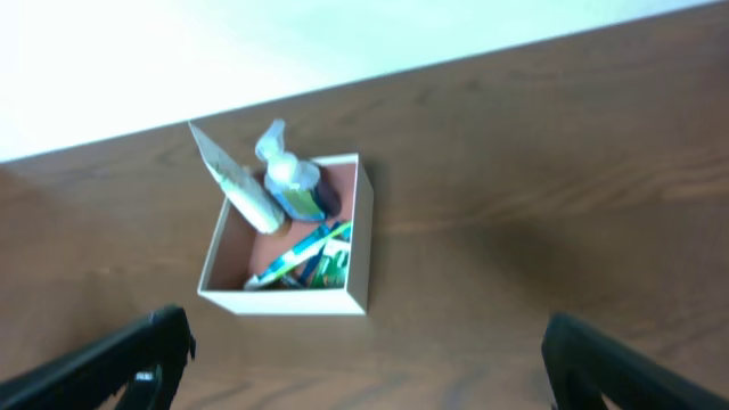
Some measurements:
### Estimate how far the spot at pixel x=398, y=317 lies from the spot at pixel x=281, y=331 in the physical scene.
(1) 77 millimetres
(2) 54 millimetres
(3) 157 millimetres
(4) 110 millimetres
3

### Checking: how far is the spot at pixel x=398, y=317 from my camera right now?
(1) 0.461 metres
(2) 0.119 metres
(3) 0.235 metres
1

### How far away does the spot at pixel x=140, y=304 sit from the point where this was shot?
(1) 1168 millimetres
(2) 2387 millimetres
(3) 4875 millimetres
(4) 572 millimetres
4

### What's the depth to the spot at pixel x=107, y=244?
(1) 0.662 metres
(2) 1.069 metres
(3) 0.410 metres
1

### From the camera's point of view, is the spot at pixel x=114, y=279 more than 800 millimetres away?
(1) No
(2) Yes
1

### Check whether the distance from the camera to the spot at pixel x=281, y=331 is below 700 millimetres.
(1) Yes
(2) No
1

